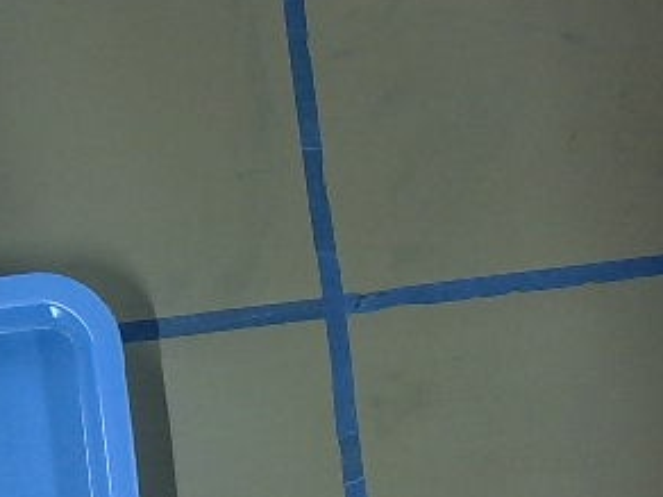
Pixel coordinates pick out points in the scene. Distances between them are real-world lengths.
Q1. distance between pixel x=57, y=107 and pixel x=468, y=264?
A1. approx. 21 cm

Q2. distance from pixel x=645, y=355 to pixel x=10, y=325?
A2. approx. 30 cm

Q3. Pixel x=464, y=139 and pixel x=85, y=423: distance?
A3. approx. 23 cm

Q4. i need the depth for pixel x=464, y=139
A4. approx. 52 cm

Q5. What distance is pixel x=468, y=264 from the camera at?
A5. approx. 51 cm

